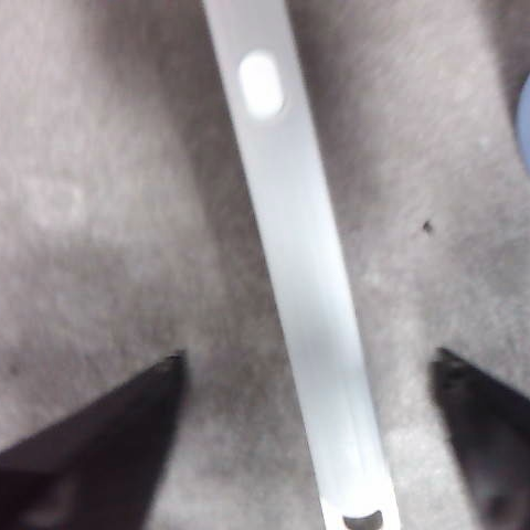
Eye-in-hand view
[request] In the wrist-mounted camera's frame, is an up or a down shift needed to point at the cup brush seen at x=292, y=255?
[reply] up
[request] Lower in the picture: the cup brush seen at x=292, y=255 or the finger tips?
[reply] the finger tips
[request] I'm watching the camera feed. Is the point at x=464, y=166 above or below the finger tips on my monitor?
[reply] above
